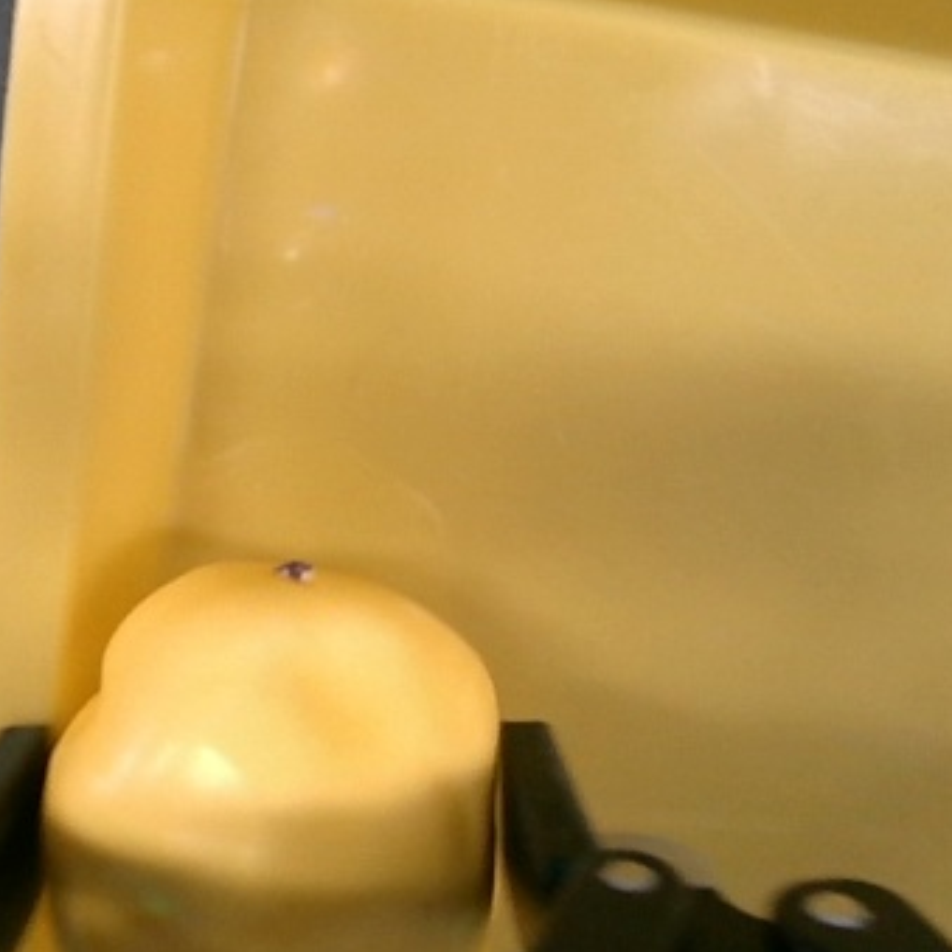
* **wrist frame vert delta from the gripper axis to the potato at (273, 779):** 2.1 centimetres up
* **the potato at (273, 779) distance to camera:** 12.9 centimetres
